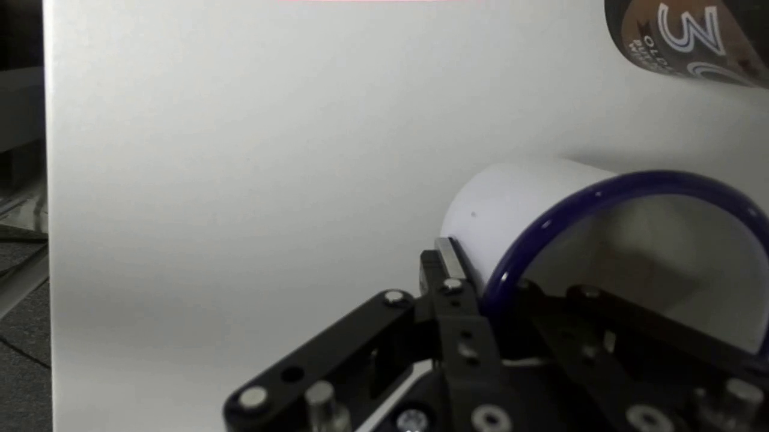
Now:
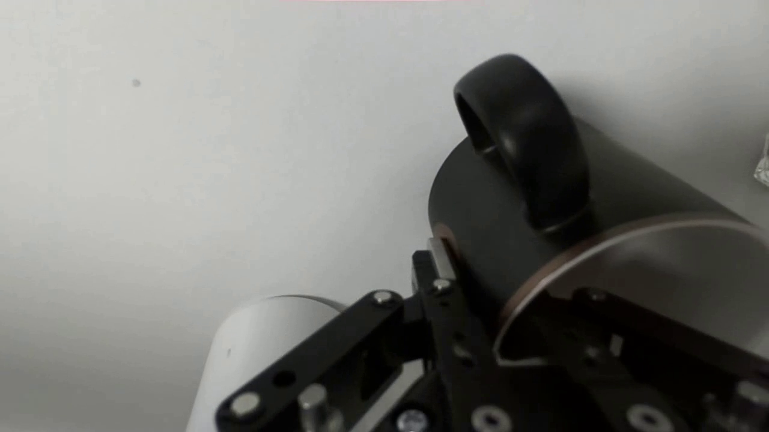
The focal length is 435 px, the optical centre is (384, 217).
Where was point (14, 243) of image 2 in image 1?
[243, 147]
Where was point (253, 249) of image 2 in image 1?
[437, 102]
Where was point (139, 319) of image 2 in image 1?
[349, 208]
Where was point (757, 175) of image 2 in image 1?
out of view
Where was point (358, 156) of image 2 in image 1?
out of view
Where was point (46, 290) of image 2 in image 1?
[271, 192]
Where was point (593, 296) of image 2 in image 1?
on the gripper
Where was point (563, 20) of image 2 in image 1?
out of view
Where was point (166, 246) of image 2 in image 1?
[364, 119]
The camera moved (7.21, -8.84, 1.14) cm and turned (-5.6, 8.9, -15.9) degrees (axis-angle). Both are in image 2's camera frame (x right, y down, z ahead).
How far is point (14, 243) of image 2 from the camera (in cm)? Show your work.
Same point in image 1: (243, 147)
Lens distortion: small
Without the rotation = (243, 147) rotated by (5.6, -8.9, 15.9) degrees = (193, 48)
Parallax in y = 48 - 243 = -195 px
Pixels from centre = 48 - 217 = -169 px
Depth = (focal length * move down - pixels from centre * move ahead) / parallax = (435 * (-8.84) - (-169) * 1.14) / (-195) = (-3845.4 - (-192.66)) / (-195) = -3652.74 / (-195) = 18.7 cm
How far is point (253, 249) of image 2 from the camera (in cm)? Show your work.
Same point in image 1: (437, 102)
Lens distortion: small
Without the rotation = (437, 102) rotated by (5.6, -8.9, 15.9) degrees = (406, 68)
Parallax in y = 68 - 249 = -181 px
Pixels from centre = 68 - 217 = -149 px
Depth = (focal length * move down - pixels from centre * move ahead) / parallax = (435 * (-8.84) - (-149) * 1.14) / (-181) = (-3845.4 - (-169.86)) / (-181) = -3675.54 / (-181) = 20.3 cm
